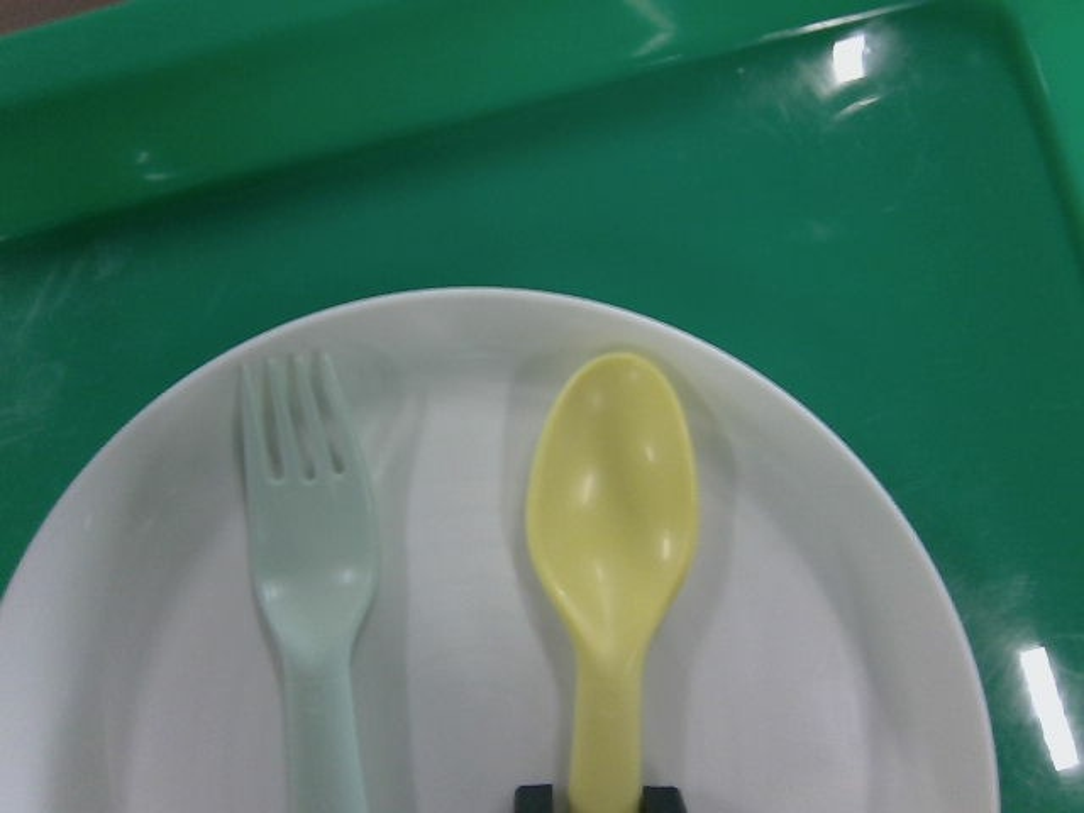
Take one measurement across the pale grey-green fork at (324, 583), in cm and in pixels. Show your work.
True size ≈ 2.4 cm
Opposite edges: (255, 590), (376, 579)
Size in the image = √((376 − 255)² + (590 − 579)²) = 121 px
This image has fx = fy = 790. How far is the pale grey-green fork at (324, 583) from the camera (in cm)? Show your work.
Depth = focal length × true size ÷ size in the image = 790 × 2.4 ÷ 121 = 15.7 cm
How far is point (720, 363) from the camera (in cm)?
14.9
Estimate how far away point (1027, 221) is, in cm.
17.0
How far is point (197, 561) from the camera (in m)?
0.16
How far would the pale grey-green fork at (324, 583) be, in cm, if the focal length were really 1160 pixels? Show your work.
Depth = focal length × true size ÷ size in the image = 1160 × 2.4 ÷ 121 = 23.0 cm
